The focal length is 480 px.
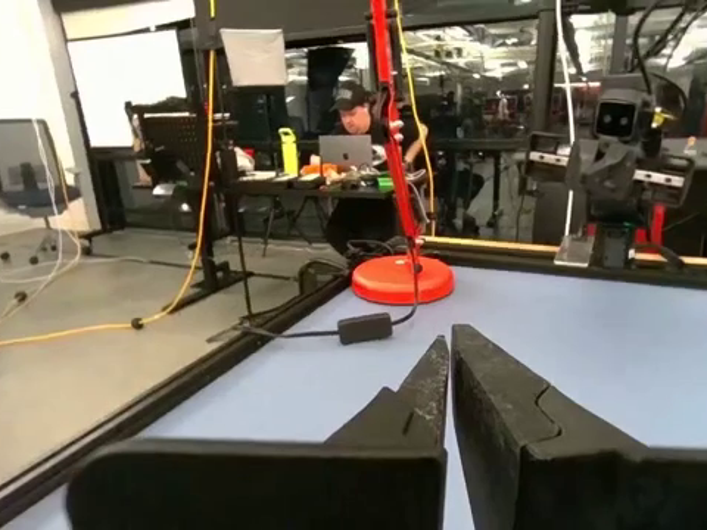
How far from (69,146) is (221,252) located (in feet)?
8.528

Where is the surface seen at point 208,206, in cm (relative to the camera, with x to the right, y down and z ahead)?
(-82.4, -33.3, 282.0)

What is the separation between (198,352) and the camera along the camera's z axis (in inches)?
107.10

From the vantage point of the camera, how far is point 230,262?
385.5 cm

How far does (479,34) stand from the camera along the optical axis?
379.1cm

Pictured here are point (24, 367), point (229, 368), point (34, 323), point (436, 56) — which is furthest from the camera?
point (436, 56)

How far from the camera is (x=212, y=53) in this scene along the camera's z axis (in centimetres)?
338.3

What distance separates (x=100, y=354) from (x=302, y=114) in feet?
7.901

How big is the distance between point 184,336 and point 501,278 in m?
2.572

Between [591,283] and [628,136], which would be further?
[591,283]

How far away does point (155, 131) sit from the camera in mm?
2674

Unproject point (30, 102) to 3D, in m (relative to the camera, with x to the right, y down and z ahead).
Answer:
(-3.138, -1.587, 4.915)

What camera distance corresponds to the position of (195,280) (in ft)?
12.538

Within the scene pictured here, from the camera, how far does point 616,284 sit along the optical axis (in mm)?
645

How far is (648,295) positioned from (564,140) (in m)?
0.239

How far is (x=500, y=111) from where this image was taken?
12.611 ft

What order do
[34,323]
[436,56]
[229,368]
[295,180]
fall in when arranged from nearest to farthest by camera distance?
[229,368] → [295,180] → [34,323] → [436,56]

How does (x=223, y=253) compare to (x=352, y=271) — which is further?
(x=223, y=253)

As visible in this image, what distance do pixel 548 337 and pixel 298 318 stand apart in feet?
0.983

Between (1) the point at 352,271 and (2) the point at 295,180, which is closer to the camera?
(1) the point at 352,271

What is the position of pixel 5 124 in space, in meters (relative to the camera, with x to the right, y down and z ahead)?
(-3.095, -1.255, 4.516)

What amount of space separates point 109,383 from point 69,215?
344.0 cm

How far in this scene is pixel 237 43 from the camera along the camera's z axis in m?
3.591
